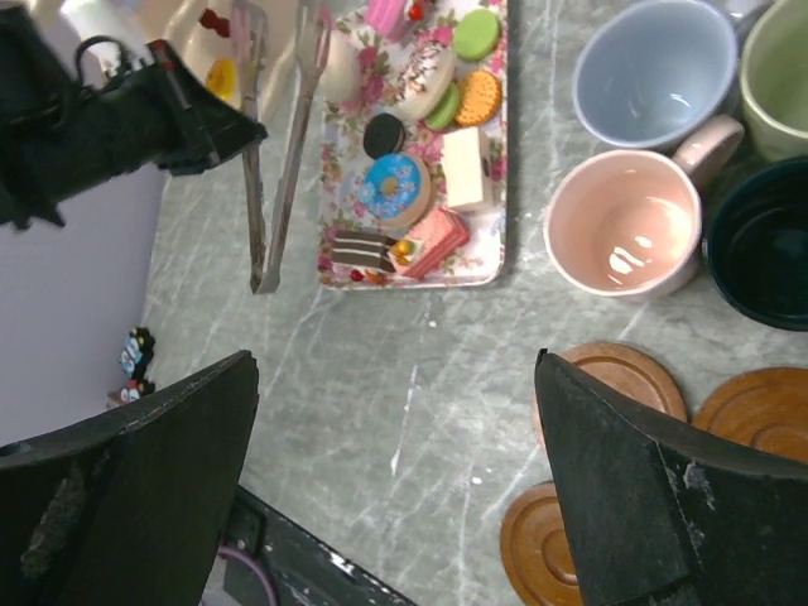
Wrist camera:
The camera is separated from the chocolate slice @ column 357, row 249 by 48.1 cm.
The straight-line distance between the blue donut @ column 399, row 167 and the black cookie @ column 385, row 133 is 5.9 cm.
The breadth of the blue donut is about 6.2 cm.
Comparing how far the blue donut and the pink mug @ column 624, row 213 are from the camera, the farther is the blue donut.
